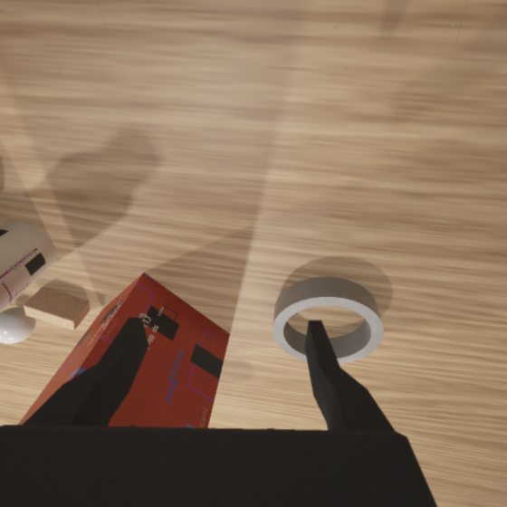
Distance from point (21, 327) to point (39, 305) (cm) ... 5.4
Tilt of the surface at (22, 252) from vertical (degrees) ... 0
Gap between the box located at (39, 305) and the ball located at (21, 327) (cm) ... 3.1
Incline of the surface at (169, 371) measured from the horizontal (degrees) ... 90
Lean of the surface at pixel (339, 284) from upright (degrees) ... 0
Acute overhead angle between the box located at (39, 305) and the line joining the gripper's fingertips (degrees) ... 20
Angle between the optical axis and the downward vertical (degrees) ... 38
